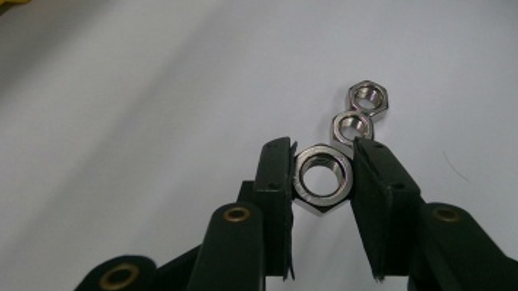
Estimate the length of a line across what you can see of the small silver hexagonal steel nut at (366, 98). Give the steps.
Real size ≈ 2.2 cm
Opposite edges: (349, 90), (387, 108)
Apparent size = √((387 − 349)² + (108 − 90)²) = 42 px
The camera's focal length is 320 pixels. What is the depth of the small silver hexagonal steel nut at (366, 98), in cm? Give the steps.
Depth = focal length × real size / apparent size = 320 × 2.2 / 42 = 16.8 cm
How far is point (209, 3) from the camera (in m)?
0.20
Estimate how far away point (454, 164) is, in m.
0.16
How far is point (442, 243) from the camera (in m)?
0.06
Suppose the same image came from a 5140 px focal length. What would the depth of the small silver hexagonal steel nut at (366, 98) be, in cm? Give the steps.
Depth = focal length × real size / apparent size = 5140 × 2.2 / 42 = 269.2 cm
